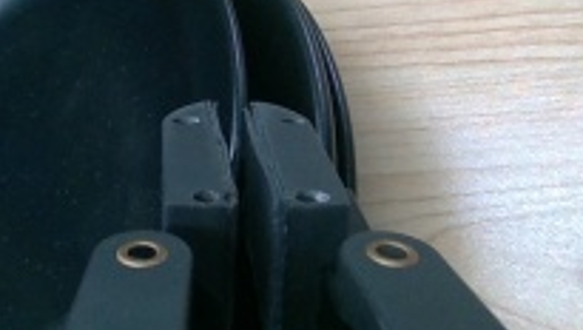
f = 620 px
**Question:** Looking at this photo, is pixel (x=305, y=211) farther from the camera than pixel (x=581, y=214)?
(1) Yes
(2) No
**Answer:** 2

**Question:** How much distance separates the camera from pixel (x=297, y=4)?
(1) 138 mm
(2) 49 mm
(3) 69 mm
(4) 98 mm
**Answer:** 1

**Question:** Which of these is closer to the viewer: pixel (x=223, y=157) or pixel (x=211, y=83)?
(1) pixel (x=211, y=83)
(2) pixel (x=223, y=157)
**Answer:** 2

